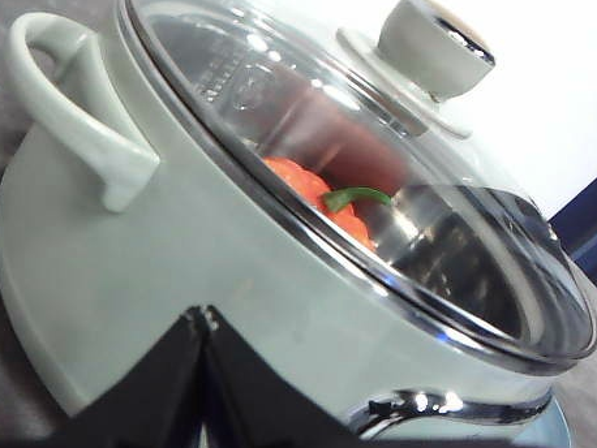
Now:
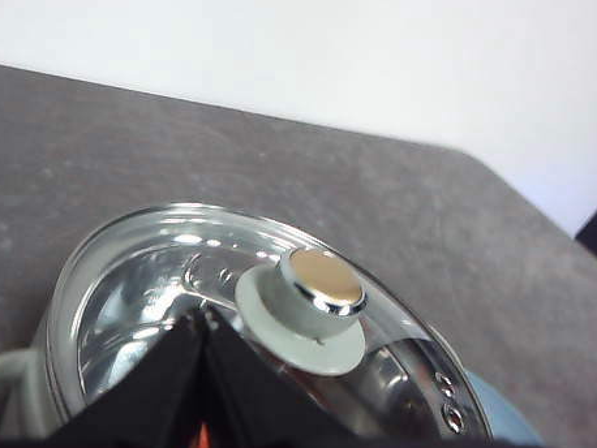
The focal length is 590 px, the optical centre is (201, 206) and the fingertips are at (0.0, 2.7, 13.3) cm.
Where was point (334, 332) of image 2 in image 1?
[457, 88]
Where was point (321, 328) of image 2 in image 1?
[448, 70]
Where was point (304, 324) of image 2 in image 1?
[430, 61]
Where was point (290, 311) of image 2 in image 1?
[414, 43]
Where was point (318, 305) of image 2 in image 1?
[455, 36]
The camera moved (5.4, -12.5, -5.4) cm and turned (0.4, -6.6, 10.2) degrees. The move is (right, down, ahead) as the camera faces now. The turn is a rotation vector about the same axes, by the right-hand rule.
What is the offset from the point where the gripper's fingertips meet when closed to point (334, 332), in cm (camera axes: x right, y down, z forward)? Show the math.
Match in image 1: (457, 88)
Lens distortion: small
Corrected for the turn = (457, 88) rotated by (-0.4, 6.6, -10.2) degrees = (515, 34)
Parallax in y = 34 − 332 = -298 px
Pixels from centre = 34 − 206 = -172 px
Depth = (focal length × move down − pixels from centre × move ahead) / parallax = (590 × (-12.5) − (-172) × (-5.4)) / (-298) = (-7375 − 928.8) / (-298) = -8303.8 / (-298) = 27.9 cm
Right of the camera = (x − centre x) × depth / focal length = (334 − 201) × 27.9 / 590 = 6.3 cm
Down from the camera = (y − centre y) × depth / focal length = (332 − 206) × 27.9 / 590 = 6.0 cm
Offset = (right, down, depth) − fingertips = (6.3, 6.0, 27.9) − (0.0, 2.7, 13.3) = (6.3, 3.3, 14.6) cm
Would the fingertips close on that exact spot? no
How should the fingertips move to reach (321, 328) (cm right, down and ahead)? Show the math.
Match in image 1: (448, 70)
Lens distortion: small
Corrected for the turn = (448, 70) rotated by (-0.4, 6.6, -10.2) degrees = (501, 17)
Parallax in y = 17 − 328 = -311 px
Pixels from centre = 17 − 206 = -189 px
Depth = (focal length × move down − pixels from centre × move ahead) / parallax = (590 × (-12.5) − (-189) × (-5.4)) / (-311) = (-7375 − 1020.6) / (-311) = -8395.6 / (-311) = 27.0 cm
Right of the camera = (x − centre x) × depth / focal length = (321 − 201) × 27.0 / 590 = 5.5 cm
Down from the camera = (y − centre y) × depth / focal length = (328 − 206) × 27.0 / 590 = 5.6 cm
Offset = (right, down, depth) − fingertips = (5.5, 5.6, 27.0) − (0.0, 2.7, 13.3) = (5.5, 2.9, 13.7) cm
Would the fingertips close on that exact spot? no
